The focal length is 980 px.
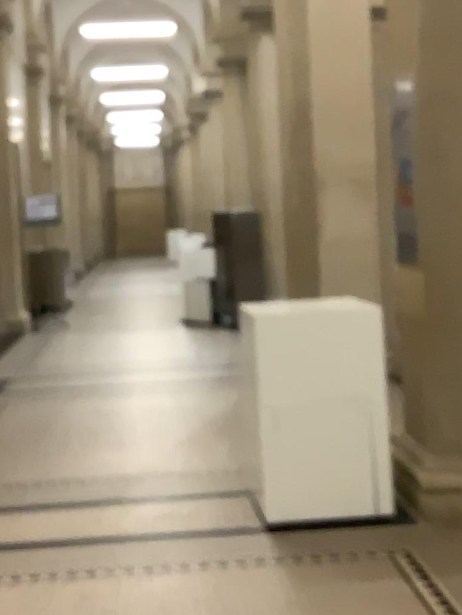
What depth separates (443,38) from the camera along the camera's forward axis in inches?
176

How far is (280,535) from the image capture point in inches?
176

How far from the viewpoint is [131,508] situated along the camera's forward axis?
489 centimetres

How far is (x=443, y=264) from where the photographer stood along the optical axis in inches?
180

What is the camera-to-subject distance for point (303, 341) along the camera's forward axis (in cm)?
454

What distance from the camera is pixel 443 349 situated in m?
4.66

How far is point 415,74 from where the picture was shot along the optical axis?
454cm

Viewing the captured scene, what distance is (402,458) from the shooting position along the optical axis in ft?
15.8
